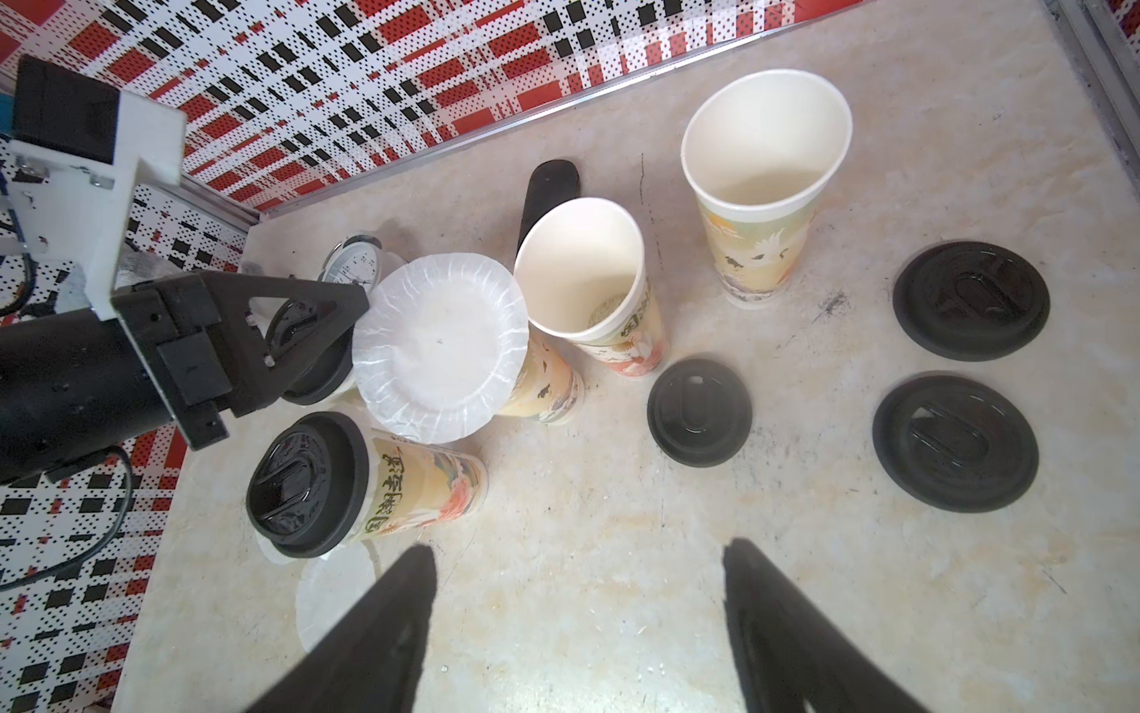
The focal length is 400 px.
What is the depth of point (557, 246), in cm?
28.7
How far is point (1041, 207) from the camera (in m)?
0.32
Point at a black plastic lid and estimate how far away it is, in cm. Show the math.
Location: (698, 409)
Edge pixels: (662, 449), (736, 375)
Size in the image = √((736 - 662)² + (449 - 375)²) = 105 px
Actual size ≈ 8.7 cm
Depth = focal length · actual size / size in the image = 400 · 8.7 / 105 = 33.1 cm
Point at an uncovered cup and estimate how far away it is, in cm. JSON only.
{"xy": [766, 142], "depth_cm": 26.2}
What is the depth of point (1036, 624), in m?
0.25
